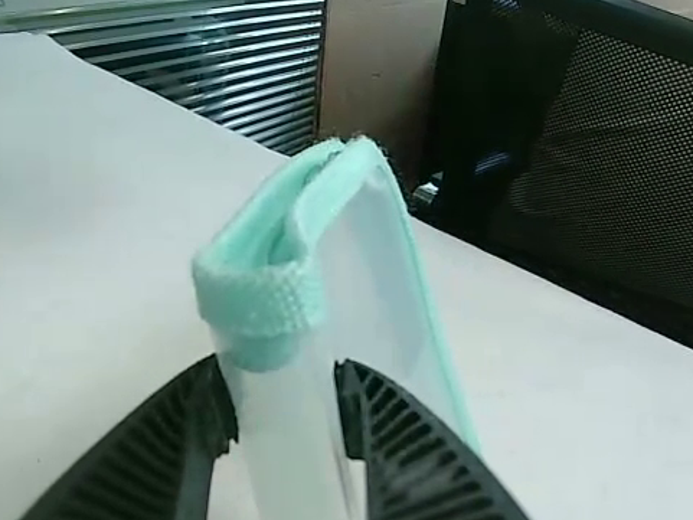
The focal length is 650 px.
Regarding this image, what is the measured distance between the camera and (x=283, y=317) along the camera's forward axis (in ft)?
0.389

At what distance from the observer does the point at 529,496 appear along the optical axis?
0.317 metres

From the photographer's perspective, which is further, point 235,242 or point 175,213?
point 175,213

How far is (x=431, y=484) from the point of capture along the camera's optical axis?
9.8 centimetres

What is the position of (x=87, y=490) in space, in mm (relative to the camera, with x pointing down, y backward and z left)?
(34, -93, 38)

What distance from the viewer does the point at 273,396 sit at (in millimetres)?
128

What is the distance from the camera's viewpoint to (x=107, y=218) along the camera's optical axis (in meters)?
0.423

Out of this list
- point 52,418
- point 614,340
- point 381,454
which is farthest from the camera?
point 614,340

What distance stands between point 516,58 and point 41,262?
0.482m

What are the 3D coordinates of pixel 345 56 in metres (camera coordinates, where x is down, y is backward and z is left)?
(-0.324, -1.050, 0.003)

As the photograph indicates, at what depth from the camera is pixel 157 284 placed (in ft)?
1.249

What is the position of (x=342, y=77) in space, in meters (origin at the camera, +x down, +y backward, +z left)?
(-0.297, -1.068, 0.008)

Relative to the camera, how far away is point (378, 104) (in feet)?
3.776

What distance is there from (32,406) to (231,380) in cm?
21.4

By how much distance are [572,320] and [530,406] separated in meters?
0.095

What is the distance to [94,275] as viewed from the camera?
1.230 feet

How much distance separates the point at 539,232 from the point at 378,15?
0.514 m

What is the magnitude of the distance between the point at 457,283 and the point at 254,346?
0.334 m

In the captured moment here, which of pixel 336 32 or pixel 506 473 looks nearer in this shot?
pixel 506 473

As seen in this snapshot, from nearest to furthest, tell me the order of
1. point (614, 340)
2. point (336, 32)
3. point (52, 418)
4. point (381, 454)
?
1. point (381, 454)
2. point (52, 418)
3. point (614, 340)
4. point (336, 32)

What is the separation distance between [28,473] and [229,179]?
0.903 feet

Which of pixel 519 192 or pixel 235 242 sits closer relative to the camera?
pixel 235 242

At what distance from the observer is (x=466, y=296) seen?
43.3cm
